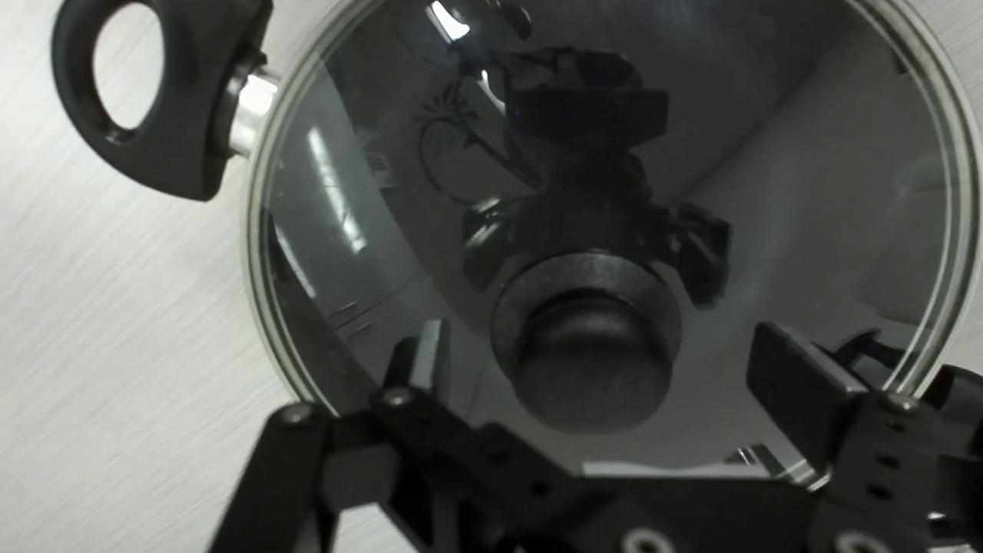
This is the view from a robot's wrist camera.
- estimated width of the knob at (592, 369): 44 millimetres
